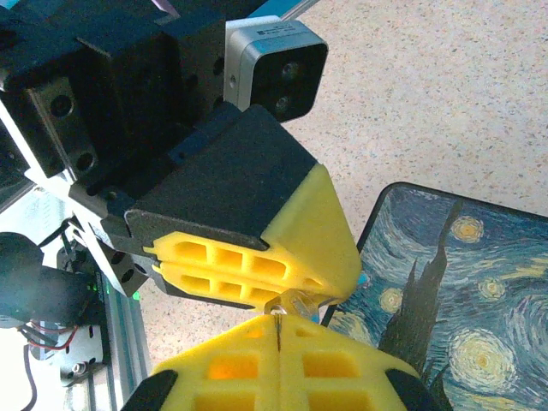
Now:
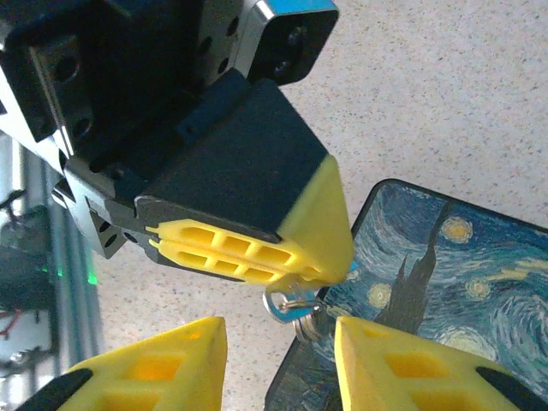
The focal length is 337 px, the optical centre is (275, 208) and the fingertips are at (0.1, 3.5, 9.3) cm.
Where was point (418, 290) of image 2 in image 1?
[429, 293]
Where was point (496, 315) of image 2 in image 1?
[512, 315]
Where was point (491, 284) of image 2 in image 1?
[505, 283]
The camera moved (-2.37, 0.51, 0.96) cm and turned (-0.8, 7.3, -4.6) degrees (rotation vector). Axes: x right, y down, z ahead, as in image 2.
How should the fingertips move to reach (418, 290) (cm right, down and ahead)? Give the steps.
In image 1: (429, 293)
Lens distortion: small
Corrected for the turn = (429, 293) rotated by (0.8, -7.3, 4.6) degrees = (373, 294)
Shift in x = 373 − 418 = -45 px
Pixels from centre = 373 − 275 = 98 px
Depth = (focal length × move right − pixels from centre × move ahead) / shift = (337 × (-2.37) − 98 × 0.96) / (-45) = (-798.69 − 94.08) / (-45) = -892.77 / (-45) = 19.8 cm
Right of the camera = (x − centre x) × depth / focal length = (418 − 275) × 19.8 / 337 = 8.4 cm
Down from the camera = (y − centre y) × depth / focal length = (290 − 208) × 19.8 / 337 = 4.8 cm
From the fingertips = (right, down, depth) − fingertips = (8.4, 4.8, 19.8) − (0.1, 3.5, 9.3) = (8.3, 1.3, 10.5) cm
Between the fingers? no
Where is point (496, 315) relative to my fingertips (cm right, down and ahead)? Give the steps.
In image 1: (512, 315)
Lens distortion: small
Corrected for the turn = (512, 315) rotated by (0.8, -7.3, 4.6) degrees = (444, 318)
Shift in x = 444 − 496 = -52 px
Pixels from centre = 444 − 275 = 169 px
Depth = (focal length × move right − pixels from centre × move ahead) / shift = (337 × (-2.37) − 169 × 0.96) / (-52) = (-798.69 − 162.24) / (-52) = -960.93 / (-52) = 18.5 cm
Right of the camera ≈ 12.3 cm
Down from the camera ≈ 5.9 cm
From the fingertips = (right, down, depth) − fingertips = (12.3, 5.9, 18.5) − (0.1, 3.5, 9.3) = (12.2, 2.4, 9.2) cm
Between the fingers? no
